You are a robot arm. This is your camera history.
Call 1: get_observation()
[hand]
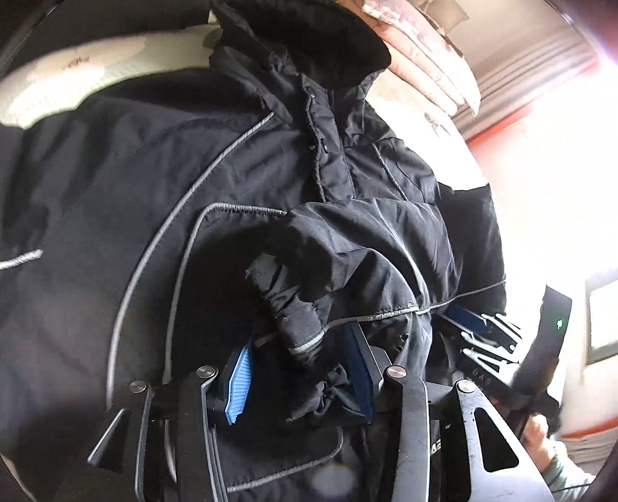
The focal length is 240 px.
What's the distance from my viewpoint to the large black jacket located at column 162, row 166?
14.2 centimetres.

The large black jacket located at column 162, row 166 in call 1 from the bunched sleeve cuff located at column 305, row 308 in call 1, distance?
14.6 centimetres.

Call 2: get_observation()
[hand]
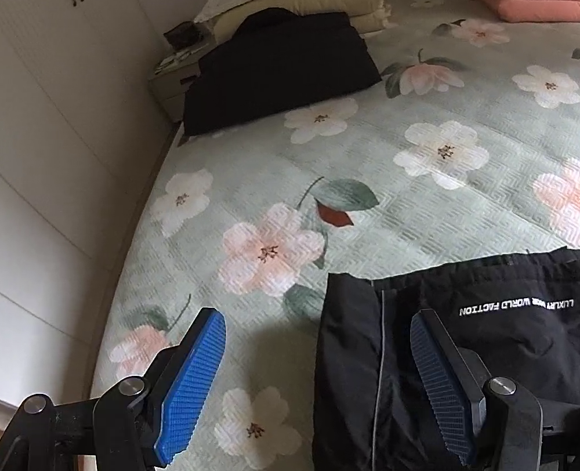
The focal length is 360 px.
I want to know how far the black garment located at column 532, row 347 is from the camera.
29.0 centimetres.

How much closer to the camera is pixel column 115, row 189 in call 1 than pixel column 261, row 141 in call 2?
69.7 centimetres.

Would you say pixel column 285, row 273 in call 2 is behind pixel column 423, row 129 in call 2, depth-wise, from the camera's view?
No.

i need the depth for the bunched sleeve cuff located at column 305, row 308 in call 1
10.3 centimetres.

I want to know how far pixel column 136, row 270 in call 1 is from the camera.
12.1 centimetres.

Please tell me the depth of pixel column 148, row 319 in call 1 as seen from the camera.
11.8 centimetres.

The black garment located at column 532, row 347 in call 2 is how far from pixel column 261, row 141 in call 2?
70.0 centimetres.

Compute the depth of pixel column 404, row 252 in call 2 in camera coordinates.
51.6 centimetres.

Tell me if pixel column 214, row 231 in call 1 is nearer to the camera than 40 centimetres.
Yes.

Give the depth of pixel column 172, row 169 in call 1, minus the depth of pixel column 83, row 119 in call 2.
-131.8 centimetres.

